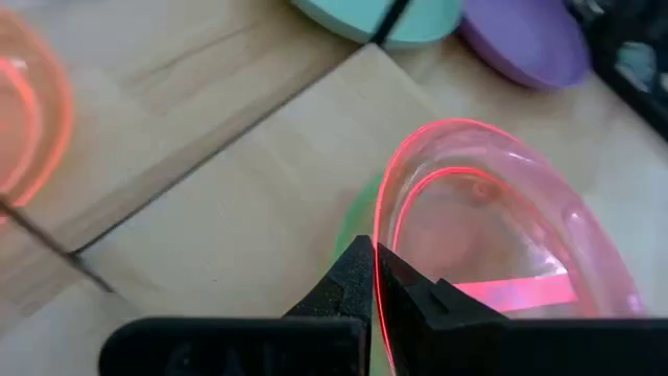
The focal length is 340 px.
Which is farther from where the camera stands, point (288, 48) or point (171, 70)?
point (288, 48)

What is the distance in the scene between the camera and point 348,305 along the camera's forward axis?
6.3cm

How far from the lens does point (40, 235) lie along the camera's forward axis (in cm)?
15.0

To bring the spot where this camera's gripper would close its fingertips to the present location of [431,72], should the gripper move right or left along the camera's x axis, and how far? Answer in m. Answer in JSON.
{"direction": "right", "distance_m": 0.076}

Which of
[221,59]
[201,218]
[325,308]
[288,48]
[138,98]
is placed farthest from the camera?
[288,48]

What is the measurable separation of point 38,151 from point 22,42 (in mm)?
68

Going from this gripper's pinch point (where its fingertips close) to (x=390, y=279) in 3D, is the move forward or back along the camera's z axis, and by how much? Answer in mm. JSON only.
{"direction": "back", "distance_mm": 27}

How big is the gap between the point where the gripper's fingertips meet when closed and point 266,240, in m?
0.051

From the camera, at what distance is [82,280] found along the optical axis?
149 mm

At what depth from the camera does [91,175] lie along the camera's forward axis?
16.7 centimetres

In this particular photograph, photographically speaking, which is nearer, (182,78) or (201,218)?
(201,218)

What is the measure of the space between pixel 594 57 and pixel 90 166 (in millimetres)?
549

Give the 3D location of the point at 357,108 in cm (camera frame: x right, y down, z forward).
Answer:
(1.2, -4.6, 19.3)

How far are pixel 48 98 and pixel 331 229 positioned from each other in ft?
0.531

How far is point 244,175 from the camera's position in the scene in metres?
0.150

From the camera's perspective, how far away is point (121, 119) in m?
0.184

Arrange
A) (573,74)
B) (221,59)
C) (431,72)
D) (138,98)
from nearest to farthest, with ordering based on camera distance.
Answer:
(138,98) → (221,59) → (431,72) → (573,74)

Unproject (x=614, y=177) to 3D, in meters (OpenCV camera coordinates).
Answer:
(0.291, -0.014, 0.352)

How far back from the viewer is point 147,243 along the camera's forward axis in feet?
0.409

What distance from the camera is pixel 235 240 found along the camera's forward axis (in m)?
0.137

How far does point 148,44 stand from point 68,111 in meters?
0.064

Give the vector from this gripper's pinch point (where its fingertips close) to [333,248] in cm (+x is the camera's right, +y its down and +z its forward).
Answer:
(-1.2, 0.7, 4.3)

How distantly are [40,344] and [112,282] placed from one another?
0.055 metres

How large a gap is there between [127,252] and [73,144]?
0.088 meters

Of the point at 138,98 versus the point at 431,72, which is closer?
the point at 138,98

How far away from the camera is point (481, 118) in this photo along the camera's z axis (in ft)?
1.002

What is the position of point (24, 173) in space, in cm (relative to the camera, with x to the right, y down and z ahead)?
(-14.5, -0.7, 15.6)
